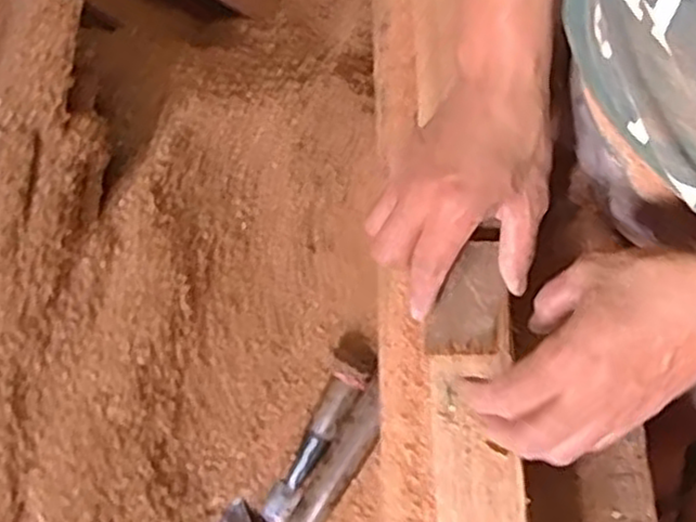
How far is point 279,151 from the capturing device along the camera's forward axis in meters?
0.98

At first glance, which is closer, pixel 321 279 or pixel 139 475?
pixel 139 475

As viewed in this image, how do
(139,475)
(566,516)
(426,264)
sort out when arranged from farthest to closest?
(139,475)
(566,516)
(426,264)

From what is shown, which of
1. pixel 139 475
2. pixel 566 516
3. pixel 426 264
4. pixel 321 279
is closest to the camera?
pixel 426 264

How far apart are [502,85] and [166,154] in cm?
58.5

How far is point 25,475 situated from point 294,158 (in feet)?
1.41

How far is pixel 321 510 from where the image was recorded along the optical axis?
82.2 centimetres

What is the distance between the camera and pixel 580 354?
1.352 feet

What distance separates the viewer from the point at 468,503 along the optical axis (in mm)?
497

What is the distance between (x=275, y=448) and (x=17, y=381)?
0.26m

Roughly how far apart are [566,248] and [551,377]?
9.51 inches

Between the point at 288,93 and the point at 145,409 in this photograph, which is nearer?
the point at 145,409

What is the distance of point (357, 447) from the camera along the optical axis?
81.1 centimetres

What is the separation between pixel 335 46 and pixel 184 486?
0.62 m

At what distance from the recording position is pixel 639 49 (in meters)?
0.35

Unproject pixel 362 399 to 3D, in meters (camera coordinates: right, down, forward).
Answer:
(0.018, 0.137, 0.817)

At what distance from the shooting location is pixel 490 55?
0.46m

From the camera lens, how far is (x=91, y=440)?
2.709 ft

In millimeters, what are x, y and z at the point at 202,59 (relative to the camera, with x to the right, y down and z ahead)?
(-197, -280, 1092)

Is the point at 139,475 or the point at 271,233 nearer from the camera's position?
the point at 139,475

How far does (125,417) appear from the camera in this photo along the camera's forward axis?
0.84m

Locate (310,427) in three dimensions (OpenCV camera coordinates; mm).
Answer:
(-35, 168, 843)

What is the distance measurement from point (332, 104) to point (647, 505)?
1.996 ft
